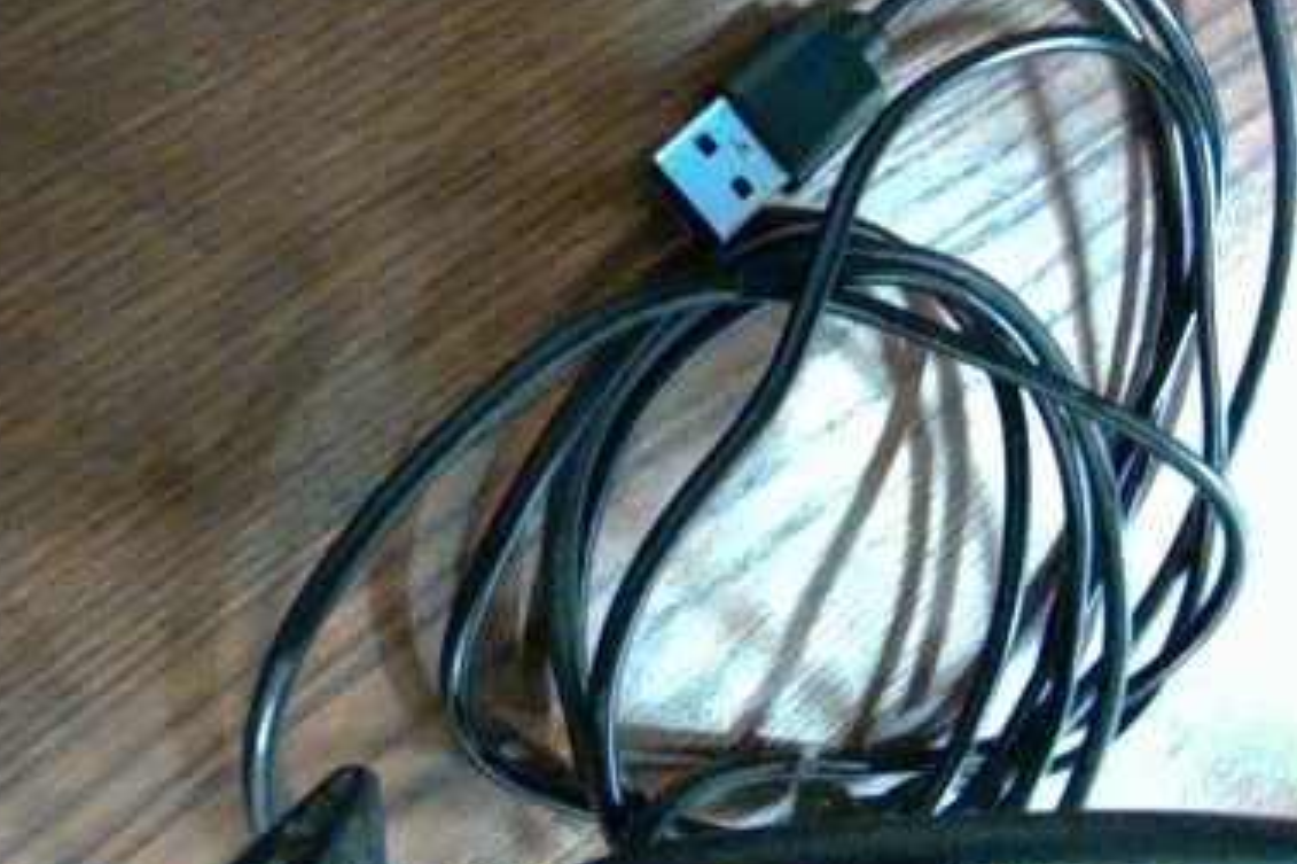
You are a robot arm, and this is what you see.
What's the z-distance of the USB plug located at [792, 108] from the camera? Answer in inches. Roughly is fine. Roughly 5 in.
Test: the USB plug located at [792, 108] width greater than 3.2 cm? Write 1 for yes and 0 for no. 0
